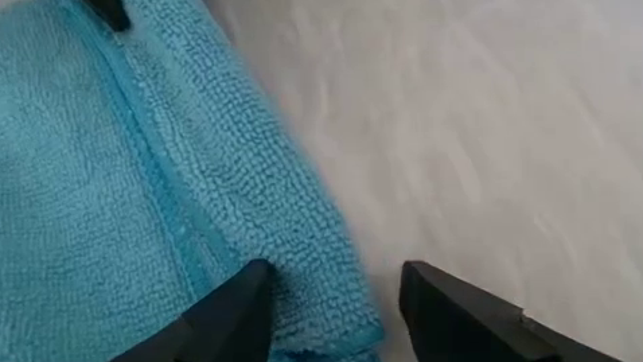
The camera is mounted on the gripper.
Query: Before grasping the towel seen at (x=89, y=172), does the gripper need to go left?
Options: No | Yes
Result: Yes
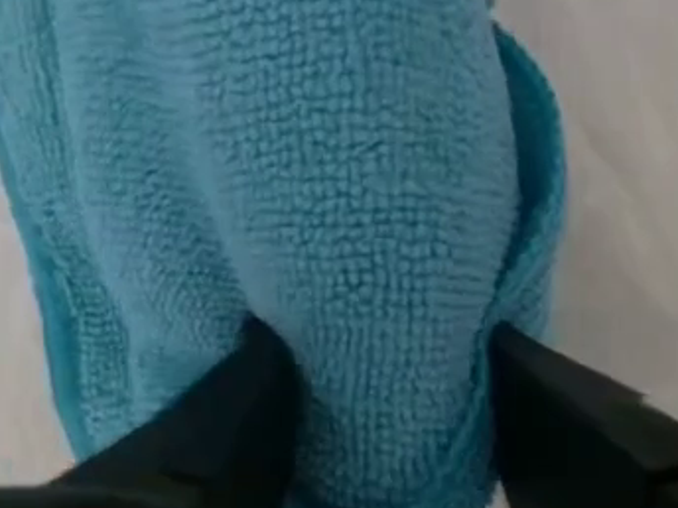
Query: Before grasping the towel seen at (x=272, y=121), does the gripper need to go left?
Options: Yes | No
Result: Yes
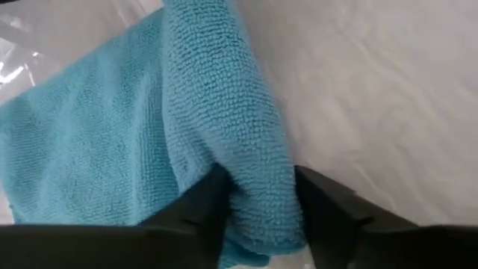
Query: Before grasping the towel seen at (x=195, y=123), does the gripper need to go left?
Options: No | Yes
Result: Yes
